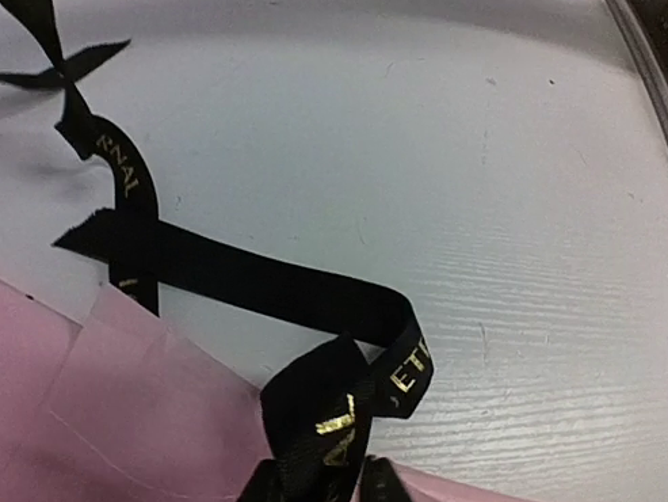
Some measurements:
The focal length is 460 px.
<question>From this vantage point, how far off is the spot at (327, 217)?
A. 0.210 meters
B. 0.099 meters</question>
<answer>A.</answer>
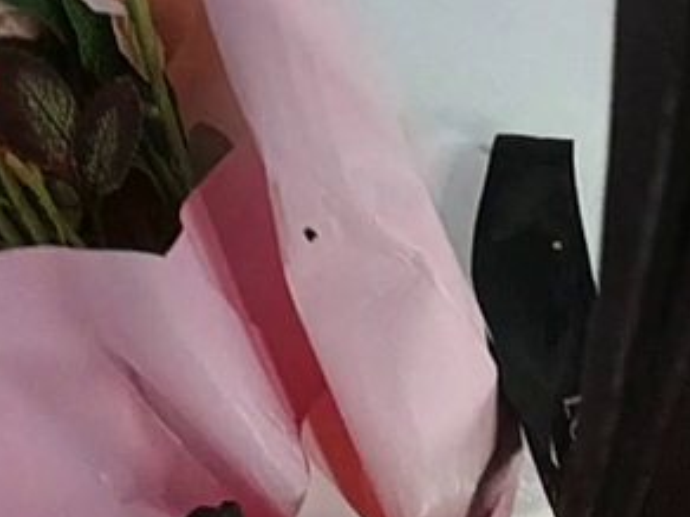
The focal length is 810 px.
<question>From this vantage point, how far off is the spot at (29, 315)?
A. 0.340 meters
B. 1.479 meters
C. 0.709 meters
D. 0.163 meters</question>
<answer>D.</answer>
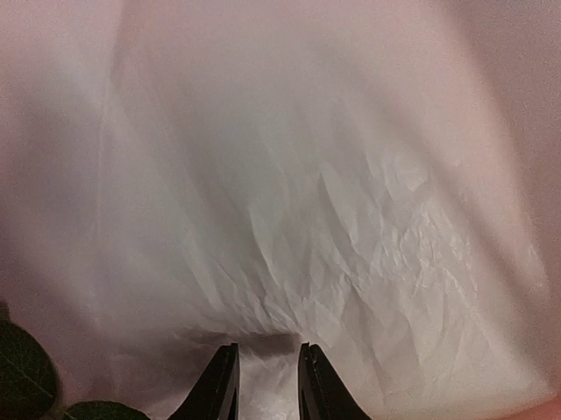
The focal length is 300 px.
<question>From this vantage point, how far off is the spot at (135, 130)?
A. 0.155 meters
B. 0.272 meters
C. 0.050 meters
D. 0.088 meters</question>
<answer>D.</answer>
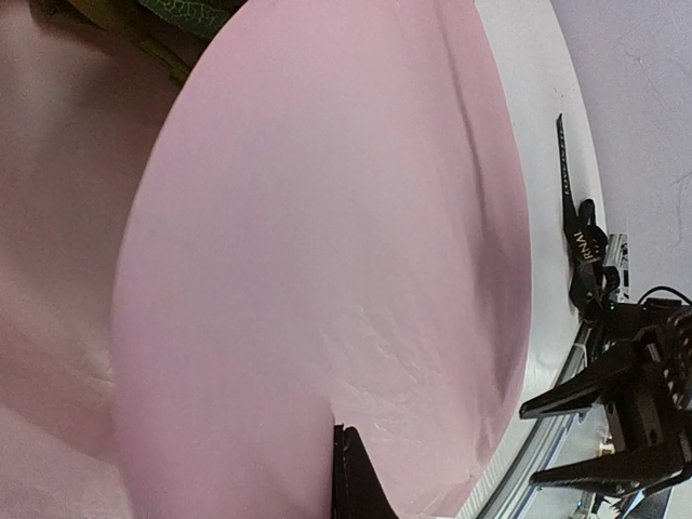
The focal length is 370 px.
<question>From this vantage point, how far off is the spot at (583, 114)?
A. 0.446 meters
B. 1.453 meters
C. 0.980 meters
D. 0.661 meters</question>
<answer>A.</answer>
